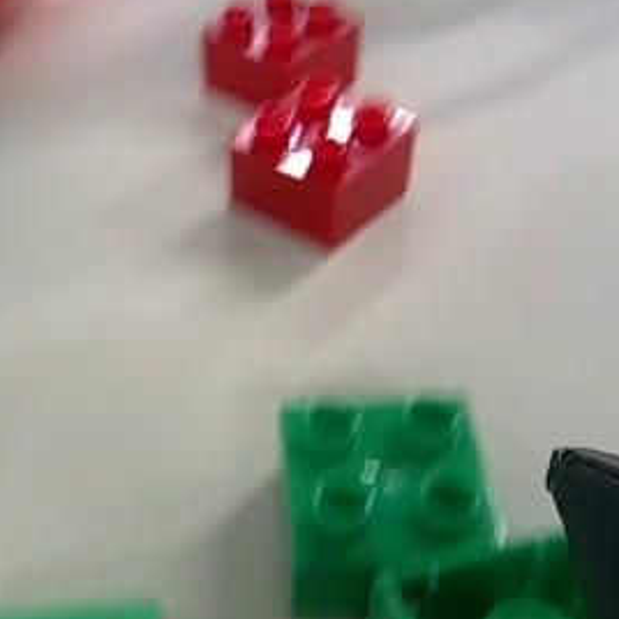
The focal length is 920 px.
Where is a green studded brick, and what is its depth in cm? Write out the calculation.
Location: (389, 481)
Endpoints: (289, 510), (492, 497)
Span in the image = √((492 - 289)² + (510 - 497)²) = 203 px
Actual span ≈ 3.0 cm
Distance from the camera = focal length · actual span / span in the image = 920 · 3.0 / 203 = 13.6 cm
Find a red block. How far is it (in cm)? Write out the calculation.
Location: (322, 160)
Endpoints: (249, 122), (400, 195)
Span in the image = √((400 - 249)² + (195 - 122)²) = 168 px
Actual span ≈ 3.8 cm
Distance from the camera = focal length · actual span / span in the image = 920 · 3.8 / 168 = 20.8 cm
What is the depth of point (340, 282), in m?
0.195
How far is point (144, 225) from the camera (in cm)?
21.6
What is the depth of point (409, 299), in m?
0.189
